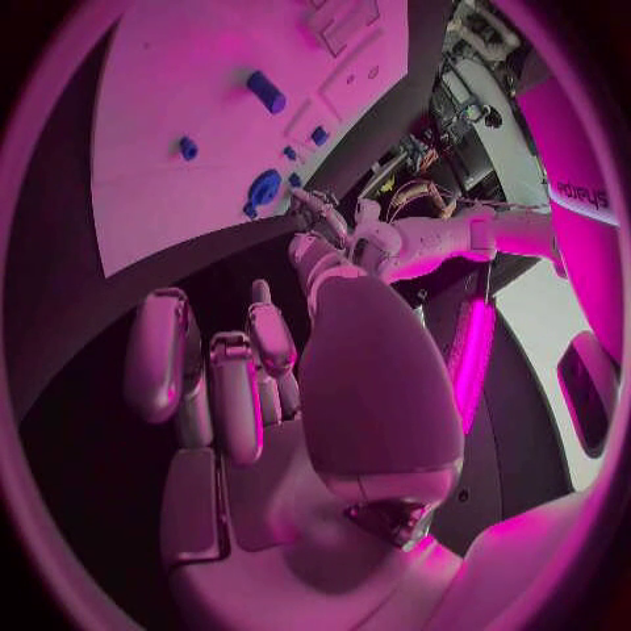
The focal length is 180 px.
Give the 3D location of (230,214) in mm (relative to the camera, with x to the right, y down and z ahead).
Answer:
(-135, -135, 262)

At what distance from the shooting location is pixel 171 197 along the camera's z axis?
5.51 inches

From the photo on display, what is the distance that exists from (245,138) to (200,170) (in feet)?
0.19

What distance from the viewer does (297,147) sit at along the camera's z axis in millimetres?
240

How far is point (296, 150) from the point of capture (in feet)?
0.80

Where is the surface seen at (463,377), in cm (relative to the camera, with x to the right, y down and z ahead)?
(50.7, 16.8, 44.3)

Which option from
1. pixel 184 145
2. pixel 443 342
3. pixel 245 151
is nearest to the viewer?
pixel 184 145

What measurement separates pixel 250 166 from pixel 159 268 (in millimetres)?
182

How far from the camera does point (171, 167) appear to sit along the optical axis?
0.372ft

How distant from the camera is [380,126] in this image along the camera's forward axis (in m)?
0.34

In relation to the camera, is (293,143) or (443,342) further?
(443,342)

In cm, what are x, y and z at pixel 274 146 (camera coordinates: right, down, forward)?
(-5.1, -18.9, 20.2)

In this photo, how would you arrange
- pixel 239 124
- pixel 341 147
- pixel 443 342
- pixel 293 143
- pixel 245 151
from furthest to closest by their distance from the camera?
pixel 443 342
pixel 341 147
pixel 293 143
pixel 245 151
pixel 239 124

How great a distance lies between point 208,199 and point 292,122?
0.455 ft

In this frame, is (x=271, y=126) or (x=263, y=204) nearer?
(x=271, y=126)

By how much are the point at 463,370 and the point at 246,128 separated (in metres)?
0.73

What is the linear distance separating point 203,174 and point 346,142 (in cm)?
32.2

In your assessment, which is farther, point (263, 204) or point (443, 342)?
point (443, 342)

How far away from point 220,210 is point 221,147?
98 mm

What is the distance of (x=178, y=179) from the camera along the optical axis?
0.13 metres

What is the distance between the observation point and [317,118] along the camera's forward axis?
199mm

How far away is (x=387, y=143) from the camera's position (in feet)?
1.52

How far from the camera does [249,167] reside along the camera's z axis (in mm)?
203
